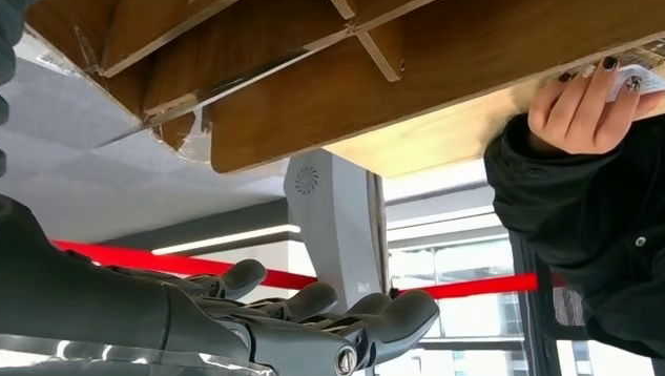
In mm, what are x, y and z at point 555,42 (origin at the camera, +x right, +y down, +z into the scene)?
(65, -43, 136)

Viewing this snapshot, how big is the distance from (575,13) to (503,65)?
0.02 metres

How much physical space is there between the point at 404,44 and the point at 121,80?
0.382 feet

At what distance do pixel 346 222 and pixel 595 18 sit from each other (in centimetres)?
125.2

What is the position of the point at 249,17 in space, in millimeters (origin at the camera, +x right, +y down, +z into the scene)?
(-31, -64, 169)

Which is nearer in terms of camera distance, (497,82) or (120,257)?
(497,82)

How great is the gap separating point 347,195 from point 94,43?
124.6cm

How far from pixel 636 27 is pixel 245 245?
3.43m

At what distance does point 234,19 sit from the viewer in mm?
174

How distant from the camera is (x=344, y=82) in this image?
178 millimetres

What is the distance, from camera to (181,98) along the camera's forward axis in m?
0.18

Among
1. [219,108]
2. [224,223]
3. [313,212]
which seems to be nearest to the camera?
[219,108]

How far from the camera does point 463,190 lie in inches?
135.98

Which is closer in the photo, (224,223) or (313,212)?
(313,212)

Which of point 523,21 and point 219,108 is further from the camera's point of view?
point 219,108

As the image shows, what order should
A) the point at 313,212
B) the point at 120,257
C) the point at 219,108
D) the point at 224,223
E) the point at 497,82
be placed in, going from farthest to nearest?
the point at 224,223, the point at 313,212, the point at 120,257, the point at 219,108, the point at 497,82

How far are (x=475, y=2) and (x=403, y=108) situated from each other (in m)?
0.04

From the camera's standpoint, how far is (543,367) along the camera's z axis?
9.964 feet

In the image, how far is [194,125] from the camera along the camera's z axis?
214 mm

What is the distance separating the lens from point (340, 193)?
138.2cm

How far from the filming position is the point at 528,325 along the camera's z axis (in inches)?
124.14

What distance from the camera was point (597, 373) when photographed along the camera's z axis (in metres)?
2.97

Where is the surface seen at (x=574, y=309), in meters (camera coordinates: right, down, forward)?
(0.514, 0.259, 0.981)
